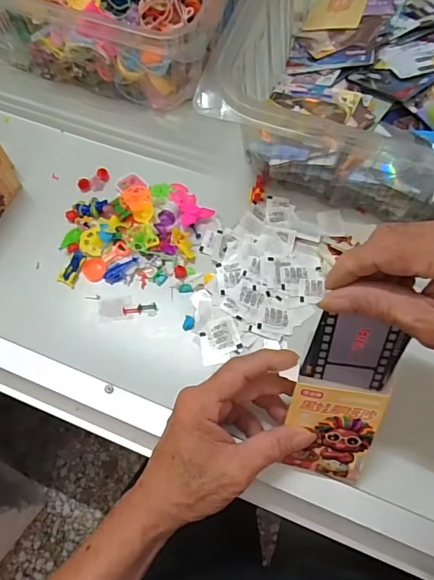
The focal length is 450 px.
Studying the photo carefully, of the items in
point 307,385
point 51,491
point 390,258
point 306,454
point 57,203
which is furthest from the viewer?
point 51,491

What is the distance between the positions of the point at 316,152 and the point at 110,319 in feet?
0.811

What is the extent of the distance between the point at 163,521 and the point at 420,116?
422mm

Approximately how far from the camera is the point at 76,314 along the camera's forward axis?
0.430m

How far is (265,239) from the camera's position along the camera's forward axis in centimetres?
44.3

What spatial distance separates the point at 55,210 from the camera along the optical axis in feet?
1.532

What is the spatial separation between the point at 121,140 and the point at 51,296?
20.2cm

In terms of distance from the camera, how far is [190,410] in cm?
31.4

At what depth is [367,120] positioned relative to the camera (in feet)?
1.403

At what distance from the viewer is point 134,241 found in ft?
1.468

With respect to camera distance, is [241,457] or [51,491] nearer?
[241,457]

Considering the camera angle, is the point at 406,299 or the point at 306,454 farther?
the point at 306,454

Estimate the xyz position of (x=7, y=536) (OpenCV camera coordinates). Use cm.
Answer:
(-42.5, 49.9, 91.0)

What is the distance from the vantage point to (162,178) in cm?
48.0

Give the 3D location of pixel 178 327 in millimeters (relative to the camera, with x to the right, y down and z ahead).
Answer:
(-36, 35, 419)

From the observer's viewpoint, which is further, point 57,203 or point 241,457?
point 57,203

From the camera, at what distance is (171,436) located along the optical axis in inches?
12.66

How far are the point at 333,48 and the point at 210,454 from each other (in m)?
0.425

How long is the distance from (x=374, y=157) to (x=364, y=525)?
325 millimetres

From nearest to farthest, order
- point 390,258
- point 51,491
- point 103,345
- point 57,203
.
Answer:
point 390,258 → point 103,345 → point 57,203 → point 51,491

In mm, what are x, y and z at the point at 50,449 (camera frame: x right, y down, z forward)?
(-380, 364, 1025)

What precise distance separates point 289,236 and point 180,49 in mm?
222

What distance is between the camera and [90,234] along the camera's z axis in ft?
1.478
